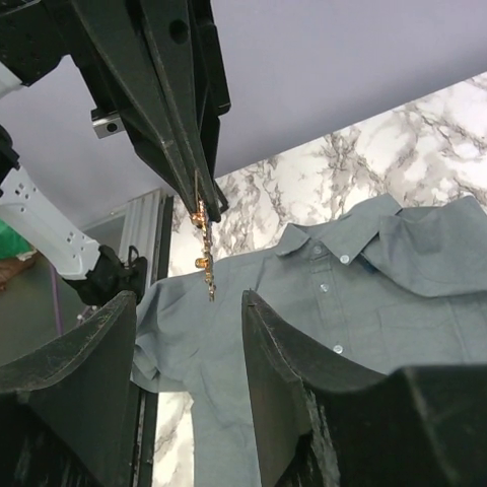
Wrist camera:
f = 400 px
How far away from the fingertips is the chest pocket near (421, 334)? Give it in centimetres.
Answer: about 41.9 cm
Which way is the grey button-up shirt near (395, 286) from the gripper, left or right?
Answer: right
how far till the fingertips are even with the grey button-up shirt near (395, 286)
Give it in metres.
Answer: about 0.205 m
